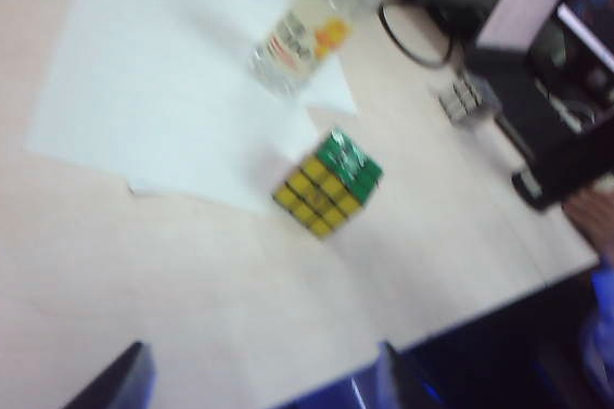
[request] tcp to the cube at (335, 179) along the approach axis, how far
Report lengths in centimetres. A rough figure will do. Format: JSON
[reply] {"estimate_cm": 25}
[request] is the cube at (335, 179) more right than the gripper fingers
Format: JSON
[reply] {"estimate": true}
